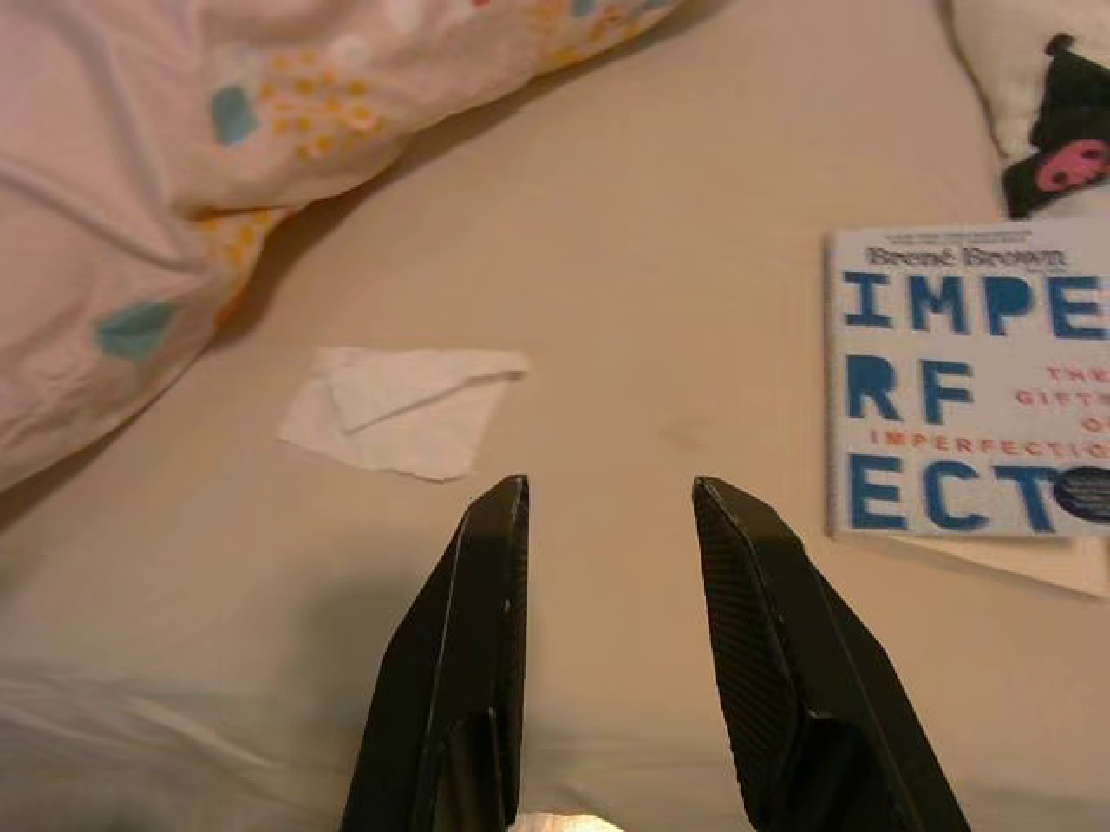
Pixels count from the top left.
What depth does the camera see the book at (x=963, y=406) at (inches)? It's about 13.3 in away.
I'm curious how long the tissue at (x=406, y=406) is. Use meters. Around 0.103 m long.
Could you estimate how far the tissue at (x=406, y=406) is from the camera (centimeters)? It's about 35.1 cm away.
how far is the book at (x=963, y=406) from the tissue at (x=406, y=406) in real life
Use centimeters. About 27.2 cm, straight-line.
